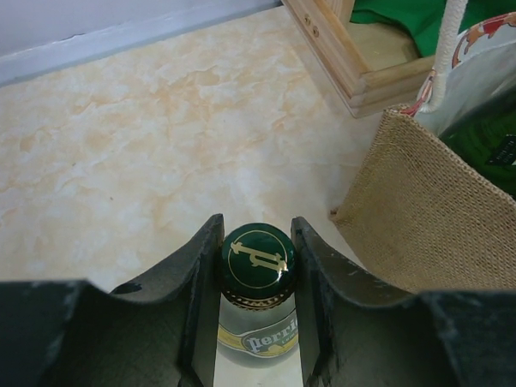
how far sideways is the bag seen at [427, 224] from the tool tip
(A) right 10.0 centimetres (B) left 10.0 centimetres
A
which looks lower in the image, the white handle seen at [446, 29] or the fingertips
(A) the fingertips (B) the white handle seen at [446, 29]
A
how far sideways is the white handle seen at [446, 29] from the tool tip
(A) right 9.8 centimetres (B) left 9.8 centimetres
A
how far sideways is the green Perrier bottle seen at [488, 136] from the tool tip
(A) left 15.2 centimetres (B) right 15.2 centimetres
B
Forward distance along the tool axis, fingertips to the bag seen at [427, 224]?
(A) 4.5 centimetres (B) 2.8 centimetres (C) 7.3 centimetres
B
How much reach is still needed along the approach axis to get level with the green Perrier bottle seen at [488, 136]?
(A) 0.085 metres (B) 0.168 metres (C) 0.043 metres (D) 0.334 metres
A
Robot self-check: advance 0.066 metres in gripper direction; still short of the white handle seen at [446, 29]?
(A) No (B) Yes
B
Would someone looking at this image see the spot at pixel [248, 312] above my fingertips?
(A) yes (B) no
B
